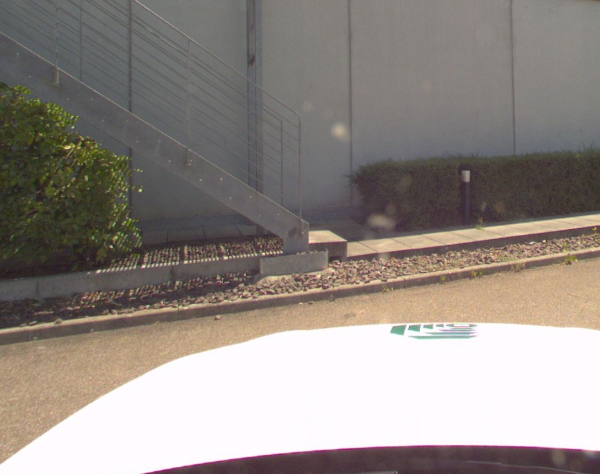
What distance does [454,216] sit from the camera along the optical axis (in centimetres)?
727

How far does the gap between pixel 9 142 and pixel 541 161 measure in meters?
6.25

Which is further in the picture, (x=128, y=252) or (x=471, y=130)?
(x=471, y=130)

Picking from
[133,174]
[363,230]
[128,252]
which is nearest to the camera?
[133,174]

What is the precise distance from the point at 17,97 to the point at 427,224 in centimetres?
464

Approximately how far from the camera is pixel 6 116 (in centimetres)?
495

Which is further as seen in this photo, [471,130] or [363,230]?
[471,130]

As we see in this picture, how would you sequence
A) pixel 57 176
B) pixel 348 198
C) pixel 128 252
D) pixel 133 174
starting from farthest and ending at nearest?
pixel 348 198 → pixel 128 252 → pixel 133 174 → pixel 57 176

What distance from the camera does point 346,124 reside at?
785cm

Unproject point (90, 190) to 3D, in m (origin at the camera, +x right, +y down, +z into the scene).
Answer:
(-1.74, -0.44, 5.26)

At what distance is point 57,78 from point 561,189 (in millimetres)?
6397

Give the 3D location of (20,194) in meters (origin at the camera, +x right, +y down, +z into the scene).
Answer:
(-2.23, -0.41, 5.17)

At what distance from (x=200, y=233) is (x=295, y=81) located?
2.40m

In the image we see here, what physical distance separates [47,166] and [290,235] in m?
2.15

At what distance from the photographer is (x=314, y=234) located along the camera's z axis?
19.5 ft

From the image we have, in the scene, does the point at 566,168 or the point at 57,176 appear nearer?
the point at 57,176

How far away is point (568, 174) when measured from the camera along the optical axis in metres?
7.39

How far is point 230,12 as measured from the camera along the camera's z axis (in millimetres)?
7191

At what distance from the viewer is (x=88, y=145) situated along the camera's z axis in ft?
17.5

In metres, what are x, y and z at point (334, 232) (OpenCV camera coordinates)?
(0.43, -0.05, 6.10)

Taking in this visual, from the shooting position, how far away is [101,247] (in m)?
5.71

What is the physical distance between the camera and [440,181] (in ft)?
23.0

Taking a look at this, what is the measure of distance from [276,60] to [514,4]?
4228 millimetres
